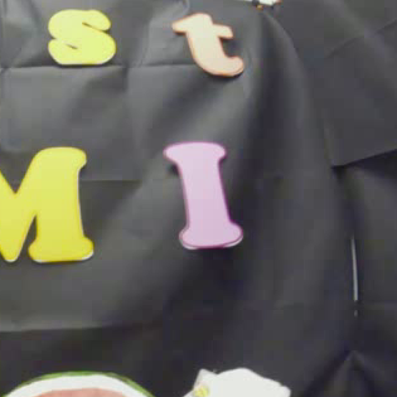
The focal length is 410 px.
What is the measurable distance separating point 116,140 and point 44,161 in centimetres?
19.1

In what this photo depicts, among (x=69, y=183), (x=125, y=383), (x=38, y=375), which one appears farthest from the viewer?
(x=69, y=183)

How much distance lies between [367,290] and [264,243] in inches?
12.30

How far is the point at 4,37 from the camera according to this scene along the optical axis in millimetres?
1000

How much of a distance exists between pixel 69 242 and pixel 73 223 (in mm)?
52

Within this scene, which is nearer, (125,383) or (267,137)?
(125,383)

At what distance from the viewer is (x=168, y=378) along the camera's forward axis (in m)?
0.878

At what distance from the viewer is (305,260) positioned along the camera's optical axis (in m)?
1.021

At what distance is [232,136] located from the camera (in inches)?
42.54

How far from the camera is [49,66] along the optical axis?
3.323ft

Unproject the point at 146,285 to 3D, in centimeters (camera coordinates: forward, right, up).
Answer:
(91.1, -11.6, -22.8)

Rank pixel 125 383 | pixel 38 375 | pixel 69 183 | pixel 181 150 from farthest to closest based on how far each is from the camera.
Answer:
pixel 181 150, pixel 69 183, pixel 38 375, pixel 125 383

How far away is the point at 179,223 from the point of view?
0.979 meters

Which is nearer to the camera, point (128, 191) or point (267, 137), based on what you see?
point (128, 191)

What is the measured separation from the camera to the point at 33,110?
0.954 metres

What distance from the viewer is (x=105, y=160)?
3.204 ft

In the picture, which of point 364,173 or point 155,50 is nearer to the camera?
point 364,173

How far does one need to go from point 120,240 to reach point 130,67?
56.0 centimetres

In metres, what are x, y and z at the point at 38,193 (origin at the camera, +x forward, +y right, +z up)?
(0.899, -0.369, 0.019)

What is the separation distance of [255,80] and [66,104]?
0.547m

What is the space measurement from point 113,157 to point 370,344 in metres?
0.831

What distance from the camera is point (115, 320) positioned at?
0.867m

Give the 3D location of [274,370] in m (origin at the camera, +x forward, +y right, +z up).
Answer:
(0.942, 0.225, -0.467)
